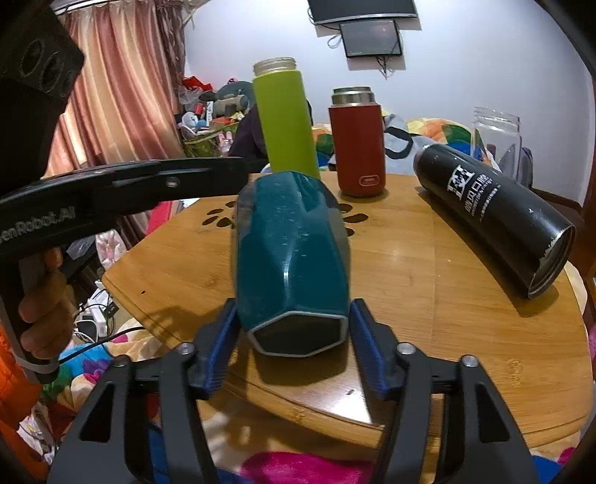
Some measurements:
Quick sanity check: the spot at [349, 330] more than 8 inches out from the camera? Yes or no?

no

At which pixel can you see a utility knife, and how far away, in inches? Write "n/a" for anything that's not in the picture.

n/a

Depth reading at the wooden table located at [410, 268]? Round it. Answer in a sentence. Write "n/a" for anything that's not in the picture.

The distance between the lens and the wooden table located at [410, 268] is 6 inches.

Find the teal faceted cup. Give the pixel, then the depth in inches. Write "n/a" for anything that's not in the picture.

[291, 257], 4 inches

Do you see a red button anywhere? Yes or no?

no

